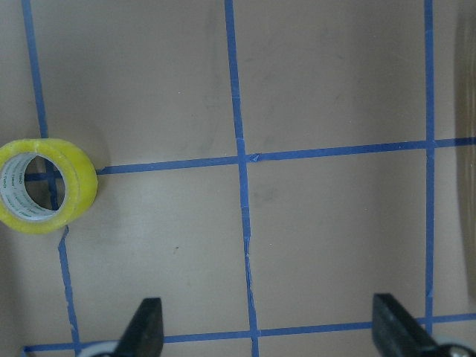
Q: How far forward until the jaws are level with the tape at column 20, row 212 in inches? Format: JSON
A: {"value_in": 9.8}
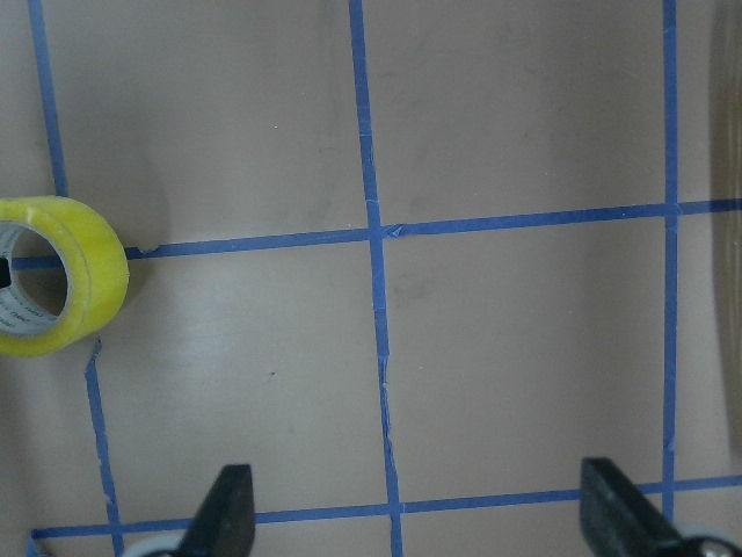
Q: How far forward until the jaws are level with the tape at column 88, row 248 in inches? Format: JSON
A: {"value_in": 8.6}
